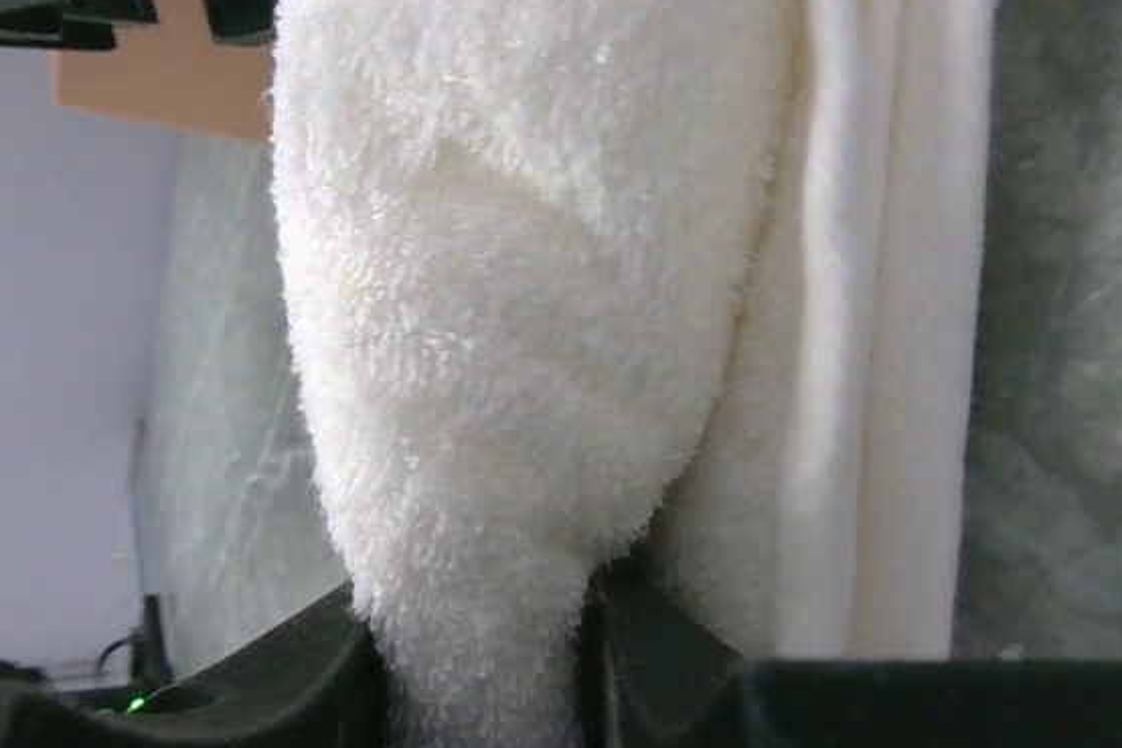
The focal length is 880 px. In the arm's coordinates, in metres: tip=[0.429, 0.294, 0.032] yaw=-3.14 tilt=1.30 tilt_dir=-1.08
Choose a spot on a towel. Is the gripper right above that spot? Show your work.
Towel: pixel (606, 181)
Spot straight below the gripper: (617, 537)
Offset right in the picture: about 0.058 m
Offset up in the picture: about 0.036 m
Picture right, in the arm's axes = (cos(yaw), sin(yaw)) = (cos(-3.14), sin(-3.14)) = (-1.000, -0.002)
Picture up, in the arm's axes = (-sin(yaw), cos(yaw)) = (0.002, -1.000)
Move = offset right * picture right + offset up * picture up = 0.058 * (-1.000, -0.002) + 0.036 * (0.002, -1.000) = (-0.058, -0.036) m
Goal = tip + move = (0.429, 0.294) + (-0.058, -0.036) = (0.371, 0.258) m
Length of the move = sqrt((-0.058)^2 + (-0.036)^2) = 0.068 m
Lined up (within 0.02 m)? 0.068 >= 0.02, so no
